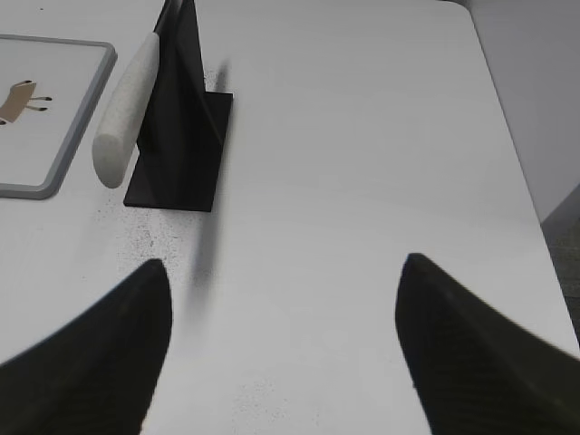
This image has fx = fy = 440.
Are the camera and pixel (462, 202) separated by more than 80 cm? No.
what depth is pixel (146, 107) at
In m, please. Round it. In camera coordinates, pixel (146, 107) has a depth of 0.30 m.
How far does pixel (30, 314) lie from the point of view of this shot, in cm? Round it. The camera is separated from pixel (30, 314) by 34 cm.
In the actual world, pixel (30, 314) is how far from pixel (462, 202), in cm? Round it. Measured point to point, pixel (30, 314) and pixel (462, 202) are 38 cm apart.
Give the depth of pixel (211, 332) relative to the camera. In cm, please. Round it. The distance between the lens and pixel (211, 332) is 34 cm.
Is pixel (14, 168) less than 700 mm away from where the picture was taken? Yes.
